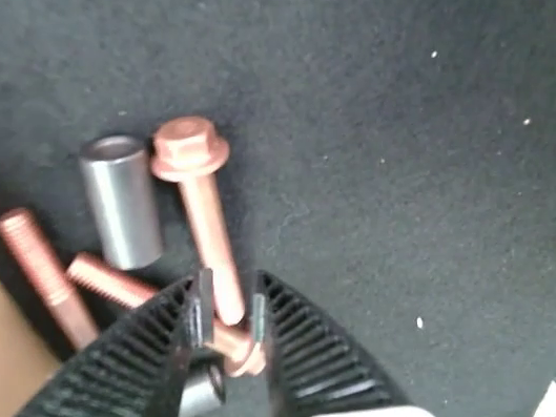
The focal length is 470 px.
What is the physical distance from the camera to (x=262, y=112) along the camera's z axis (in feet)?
0.471

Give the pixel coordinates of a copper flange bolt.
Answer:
[201,199]

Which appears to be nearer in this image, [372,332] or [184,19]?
[184,19]

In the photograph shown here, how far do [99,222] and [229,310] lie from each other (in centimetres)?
5.8

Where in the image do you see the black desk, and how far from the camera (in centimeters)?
(430,131), 15.7 centimeters

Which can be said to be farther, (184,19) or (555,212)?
(555,212)

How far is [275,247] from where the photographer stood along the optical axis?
0.554 ft

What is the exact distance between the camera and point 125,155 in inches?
5.23

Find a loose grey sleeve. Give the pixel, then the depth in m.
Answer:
(122, 199), 0.136 m

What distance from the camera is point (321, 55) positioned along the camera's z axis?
13.9 centimetres

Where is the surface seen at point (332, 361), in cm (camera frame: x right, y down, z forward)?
(1.1, 3.0, 9.1)

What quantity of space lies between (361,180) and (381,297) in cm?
5.4

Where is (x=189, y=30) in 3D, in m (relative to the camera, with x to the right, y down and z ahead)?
(-0.024, -0.048, 0.129)

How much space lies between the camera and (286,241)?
16.8cm

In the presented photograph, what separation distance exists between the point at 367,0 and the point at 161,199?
8.5cm

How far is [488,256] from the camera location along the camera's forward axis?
18.7 centimetres

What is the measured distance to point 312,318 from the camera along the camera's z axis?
104 mm

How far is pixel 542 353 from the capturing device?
0.221m

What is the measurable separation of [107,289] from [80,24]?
3.27 inches
